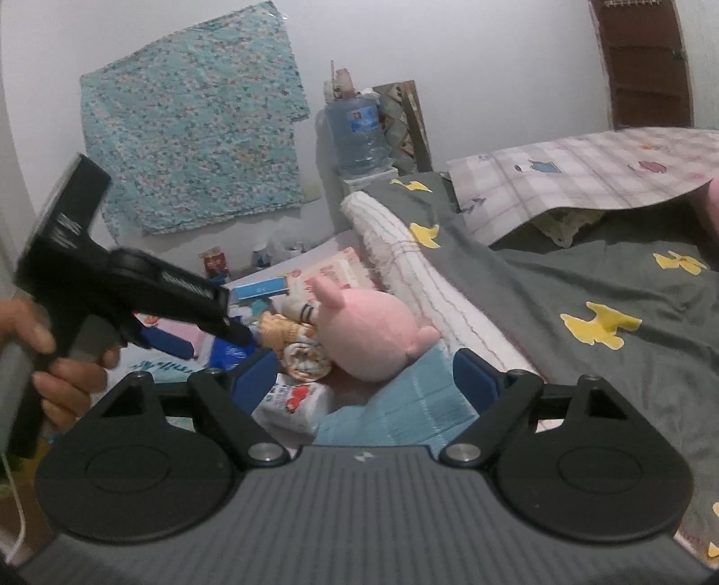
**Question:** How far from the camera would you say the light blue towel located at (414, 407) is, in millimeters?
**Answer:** 239 millimeters

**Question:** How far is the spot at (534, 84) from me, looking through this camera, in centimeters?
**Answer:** 162.0 centimeters

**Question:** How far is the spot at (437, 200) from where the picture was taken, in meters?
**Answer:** 0.507 meters

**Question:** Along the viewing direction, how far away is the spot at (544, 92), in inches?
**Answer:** 64.9 inches

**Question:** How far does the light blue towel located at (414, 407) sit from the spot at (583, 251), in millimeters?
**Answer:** 281 millimeters

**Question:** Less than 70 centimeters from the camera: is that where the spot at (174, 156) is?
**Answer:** nope

